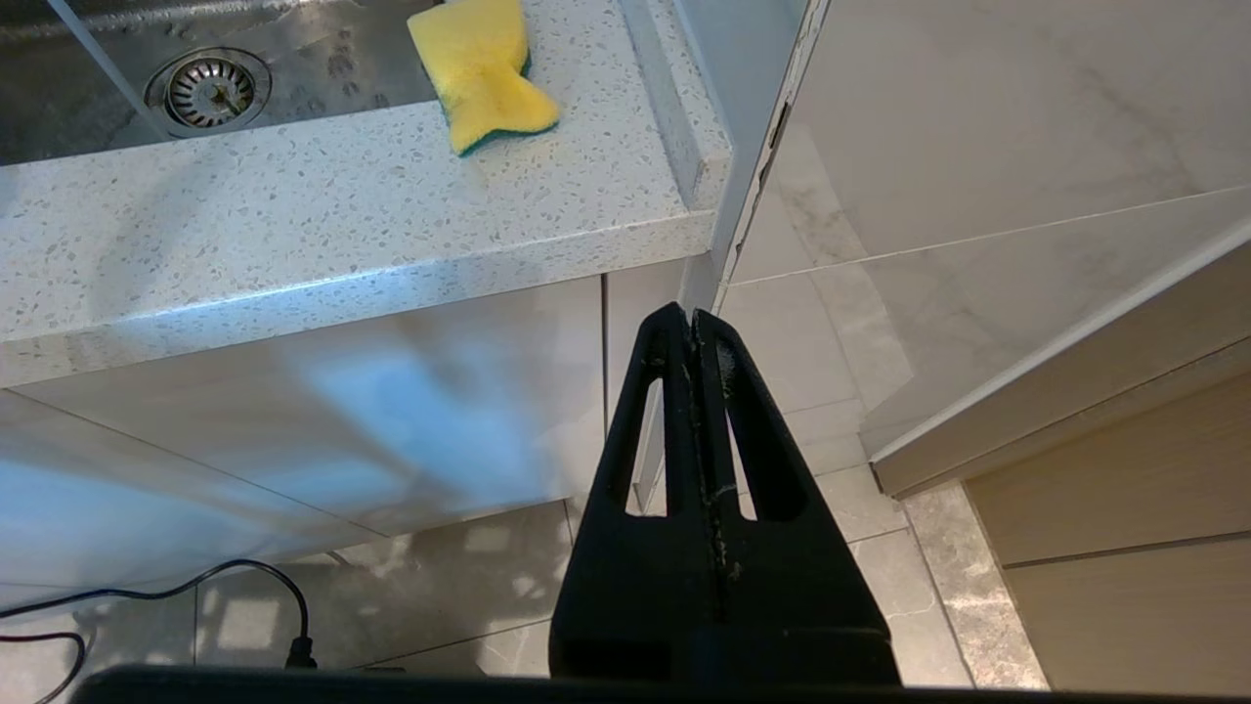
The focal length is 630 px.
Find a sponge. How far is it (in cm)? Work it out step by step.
Position in the image: (466, 32)
Opposite edges: (435, 87), (527, 55)
Span in pixels = √((527 − 435)² + (87 − 55)²) = 97 px
Physical span ≈ 5.4 cm
Depth = focal length × physical span / span in pixels = 630 × 5.4 / 97 = 35.1 cm
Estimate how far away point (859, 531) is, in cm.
103.3
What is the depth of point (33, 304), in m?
0.297
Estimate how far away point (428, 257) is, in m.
0.305
